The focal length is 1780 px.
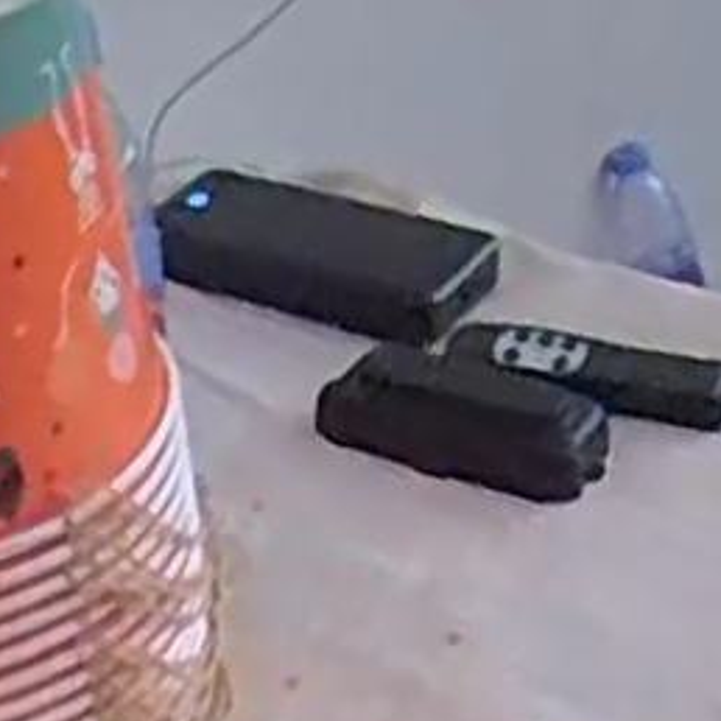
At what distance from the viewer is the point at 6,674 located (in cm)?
49.1

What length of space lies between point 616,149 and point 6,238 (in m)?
1.034

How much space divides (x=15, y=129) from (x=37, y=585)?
12.4cm

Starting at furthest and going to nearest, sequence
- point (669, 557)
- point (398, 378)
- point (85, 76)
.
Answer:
point (398, 378) → point (669, 557) → point (85, 76)

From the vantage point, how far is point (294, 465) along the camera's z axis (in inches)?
26.62

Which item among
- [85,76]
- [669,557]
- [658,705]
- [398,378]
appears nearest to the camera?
[85,76]

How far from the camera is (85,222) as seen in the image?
46.6cm

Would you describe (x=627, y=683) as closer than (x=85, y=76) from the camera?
No

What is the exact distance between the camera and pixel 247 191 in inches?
32.47

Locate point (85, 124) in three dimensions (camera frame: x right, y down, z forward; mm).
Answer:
(-72, -62, 464)

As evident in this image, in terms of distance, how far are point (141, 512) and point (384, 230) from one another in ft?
1.052

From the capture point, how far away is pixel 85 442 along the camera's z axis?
0.474 metres

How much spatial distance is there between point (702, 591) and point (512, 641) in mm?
68

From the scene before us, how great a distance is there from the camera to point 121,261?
48.2 centimetres

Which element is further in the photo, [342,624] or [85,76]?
[342,624]

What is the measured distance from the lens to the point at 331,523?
640mm

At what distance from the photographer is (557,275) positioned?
0.786 metres

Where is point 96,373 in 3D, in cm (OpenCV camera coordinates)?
(-7.1, 0.3, 47.7)

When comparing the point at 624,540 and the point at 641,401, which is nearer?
the point at 624,540

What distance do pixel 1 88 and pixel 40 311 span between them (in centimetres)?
5.9

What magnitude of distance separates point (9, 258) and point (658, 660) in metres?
0.248

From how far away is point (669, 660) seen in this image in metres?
0.564

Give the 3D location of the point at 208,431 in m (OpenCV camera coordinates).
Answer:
(-0.059, 0.027, 0.683)
